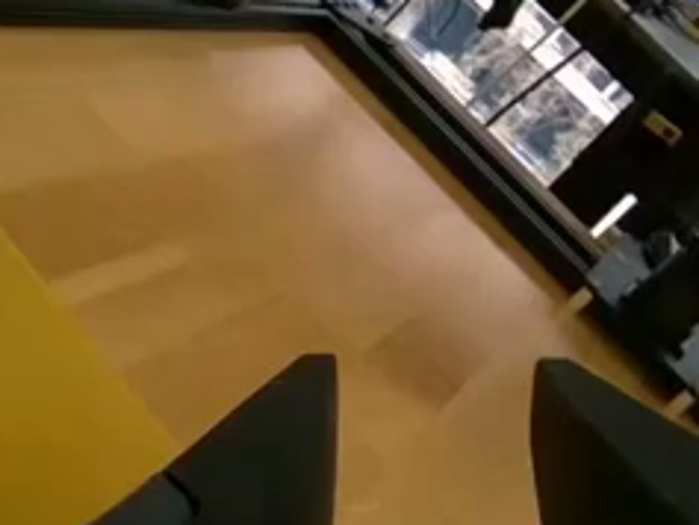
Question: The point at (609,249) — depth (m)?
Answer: Approx. 0.805 meters.

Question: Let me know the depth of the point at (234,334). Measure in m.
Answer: Approx. 0.425 meters.

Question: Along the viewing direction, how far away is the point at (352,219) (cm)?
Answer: Approx. 59.0 centimeters.

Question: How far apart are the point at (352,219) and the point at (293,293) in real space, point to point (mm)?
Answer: Approx. 118 millimeters.

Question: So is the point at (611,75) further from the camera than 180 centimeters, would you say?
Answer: Nope.

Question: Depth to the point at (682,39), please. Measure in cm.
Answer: Approx. 126.9 centimeters.

